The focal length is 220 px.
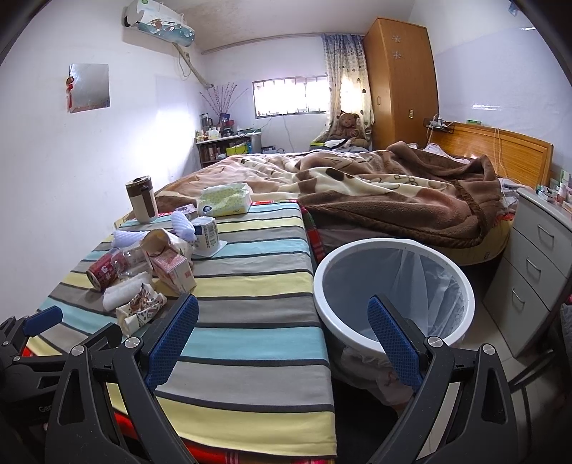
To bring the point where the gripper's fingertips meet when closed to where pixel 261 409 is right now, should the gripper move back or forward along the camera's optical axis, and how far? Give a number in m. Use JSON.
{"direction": "forward", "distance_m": 0.019}

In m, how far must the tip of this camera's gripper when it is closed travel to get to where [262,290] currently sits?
0.173

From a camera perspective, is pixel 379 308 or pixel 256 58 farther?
pixel 256 58

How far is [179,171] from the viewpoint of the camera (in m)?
2.077

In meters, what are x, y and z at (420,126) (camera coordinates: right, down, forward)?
(1.335, -1.049, 1.594)

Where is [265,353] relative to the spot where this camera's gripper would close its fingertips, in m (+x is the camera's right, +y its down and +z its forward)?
(-0.017, 0.084, 0.077)

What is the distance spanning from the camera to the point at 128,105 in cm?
120.9

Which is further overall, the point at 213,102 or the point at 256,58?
the point at 213,102

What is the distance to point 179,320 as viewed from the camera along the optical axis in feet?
0.301

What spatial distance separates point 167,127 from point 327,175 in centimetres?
180.6

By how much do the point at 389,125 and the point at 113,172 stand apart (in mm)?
2436

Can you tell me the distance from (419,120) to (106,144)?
8.655ft

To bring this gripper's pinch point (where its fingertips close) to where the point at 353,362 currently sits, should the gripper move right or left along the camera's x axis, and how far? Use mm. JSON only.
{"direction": "right", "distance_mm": 81}

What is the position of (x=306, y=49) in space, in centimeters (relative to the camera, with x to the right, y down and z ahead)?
(32.9, -236.6, 201.3)

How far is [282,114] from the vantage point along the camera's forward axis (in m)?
2.497

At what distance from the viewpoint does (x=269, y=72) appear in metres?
2.240

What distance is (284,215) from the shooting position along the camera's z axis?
514mm

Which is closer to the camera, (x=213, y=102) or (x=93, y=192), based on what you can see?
(x=93, y=192)

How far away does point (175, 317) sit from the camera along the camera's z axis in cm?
9.0

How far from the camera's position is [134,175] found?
1.440 meters

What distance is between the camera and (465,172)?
0.708 m

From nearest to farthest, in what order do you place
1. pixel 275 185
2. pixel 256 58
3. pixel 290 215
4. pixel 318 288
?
1. pixel 318 288
2. pixel 290 215
3. pixel 275 185
4. pixel 256 58

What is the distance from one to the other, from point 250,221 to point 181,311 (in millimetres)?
414

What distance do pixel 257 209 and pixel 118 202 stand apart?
136.6cm

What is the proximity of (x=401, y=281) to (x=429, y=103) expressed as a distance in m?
2.147

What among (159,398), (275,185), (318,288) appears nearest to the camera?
(159,398)

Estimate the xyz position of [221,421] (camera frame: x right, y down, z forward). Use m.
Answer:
(-0.051, 0.161, 0.136)
